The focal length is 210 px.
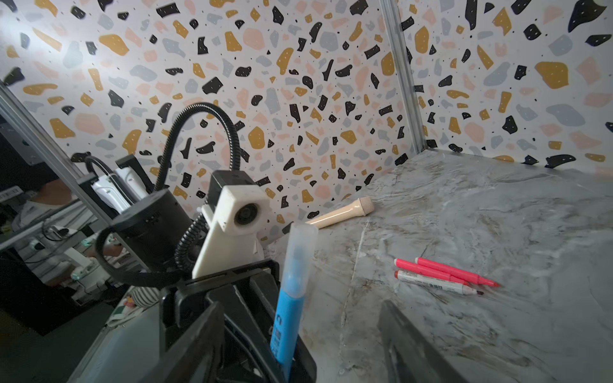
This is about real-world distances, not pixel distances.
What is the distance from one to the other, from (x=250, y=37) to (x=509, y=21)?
0.611m

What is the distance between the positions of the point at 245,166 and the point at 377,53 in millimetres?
556

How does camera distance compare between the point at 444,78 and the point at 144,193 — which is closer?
the point at 144,193

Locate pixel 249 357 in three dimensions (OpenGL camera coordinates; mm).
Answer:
(-32, -95, -131)

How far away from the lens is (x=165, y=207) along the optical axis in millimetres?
202

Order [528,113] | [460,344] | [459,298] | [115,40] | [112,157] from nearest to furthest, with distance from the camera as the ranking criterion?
[460,344] → [459,298] → [528,113] → [115,40] → [112,157]

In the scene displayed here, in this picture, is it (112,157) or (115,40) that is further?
(112,157)

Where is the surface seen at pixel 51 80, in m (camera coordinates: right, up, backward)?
(-0.624, 0.254, -0.533)

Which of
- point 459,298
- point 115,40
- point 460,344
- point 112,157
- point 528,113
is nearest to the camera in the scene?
point 460,344

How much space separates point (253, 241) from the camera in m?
0.180

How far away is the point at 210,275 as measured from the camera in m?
0.171

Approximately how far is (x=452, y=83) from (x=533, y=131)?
22.3 cm

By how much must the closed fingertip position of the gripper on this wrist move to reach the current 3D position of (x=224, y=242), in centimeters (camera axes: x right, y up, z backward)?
(-6.0, 1.3, -6.8)

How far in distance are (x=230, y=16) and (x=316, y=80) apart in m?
0.291

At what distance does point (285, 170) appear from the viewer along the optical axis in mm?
745

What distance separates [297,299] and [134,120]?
714 mm

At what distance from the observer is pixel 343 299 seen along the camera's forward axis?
1.405ft

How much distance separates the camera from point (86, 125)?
1.881ft

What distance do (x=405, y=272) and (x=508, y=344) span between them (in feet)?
0.498

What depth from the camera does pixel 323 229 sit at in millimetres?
650

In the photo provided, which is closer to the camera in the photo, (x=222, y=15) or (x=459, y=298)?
(x=459, y=298)

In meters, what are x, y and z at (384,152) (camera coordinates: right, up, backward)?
(0.313, 0.134, -0.813)

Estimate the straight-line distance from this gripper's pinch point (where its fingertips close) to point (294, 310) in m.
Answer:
0.023

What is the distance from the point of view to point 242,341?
133mm

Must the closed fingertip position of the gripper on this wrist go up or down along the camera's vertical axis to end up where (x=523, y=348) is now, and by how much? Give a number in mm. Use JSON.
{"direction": "down", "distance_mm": 132}

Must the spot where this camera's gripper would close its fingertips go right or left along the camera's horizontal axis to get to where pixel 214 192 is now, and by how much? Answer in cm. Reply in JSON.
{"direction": "left", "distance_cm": 6.5}

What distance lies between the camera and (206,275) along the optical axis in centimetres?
17.1
